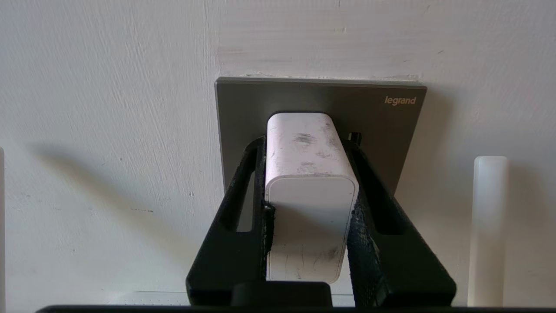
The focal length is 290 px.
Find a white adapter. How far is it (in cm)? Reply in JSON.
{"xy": [311, 185], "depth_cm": 8.9}
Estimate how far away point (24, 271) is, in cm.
19.3
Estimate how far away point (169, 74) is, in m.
0.122
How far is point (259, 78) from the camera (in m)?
0.119
